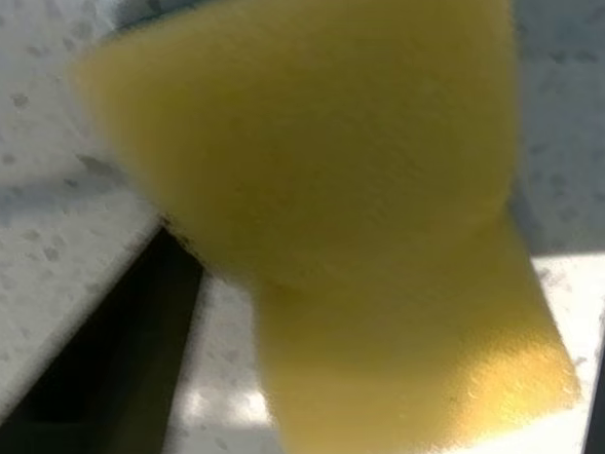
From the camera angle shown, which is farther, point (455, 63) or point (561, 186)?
point (561, 186)

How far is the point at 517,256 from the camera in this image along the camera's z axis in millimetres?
112

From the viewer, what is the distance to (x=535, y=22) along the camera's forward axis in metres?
0.10

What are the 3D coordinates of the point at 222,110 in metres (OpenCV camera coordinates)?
(-0.011, -0.016, 0.096)

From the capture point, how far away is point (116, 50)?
95mm

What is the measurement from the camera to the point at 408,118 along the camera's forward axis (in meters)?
0.10

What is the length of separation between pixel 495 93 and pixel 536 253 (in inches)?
1.93

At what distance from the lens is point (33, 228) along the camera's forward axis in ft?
0.42

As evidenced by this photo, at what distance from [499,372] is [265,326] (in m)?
0.04

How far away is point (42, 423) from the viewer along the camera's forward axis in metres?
0.08

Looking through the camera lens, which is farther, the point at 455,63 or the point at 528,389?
the point at 528,389

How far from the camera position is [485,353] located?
0.378ft

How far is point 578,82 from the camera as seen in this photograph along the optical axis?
4.35 inches

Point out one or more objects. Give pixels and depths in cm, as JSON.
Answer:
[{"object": "yellow sponge", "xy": [341, 205], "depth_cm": 10.2}]

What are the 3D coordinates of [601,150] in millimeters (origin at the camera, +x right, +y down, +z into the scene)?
(55, -14, 117)

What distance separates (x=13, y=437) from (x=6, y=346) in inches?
2.87

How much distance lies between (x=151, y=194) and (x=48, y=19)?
0.102 ft
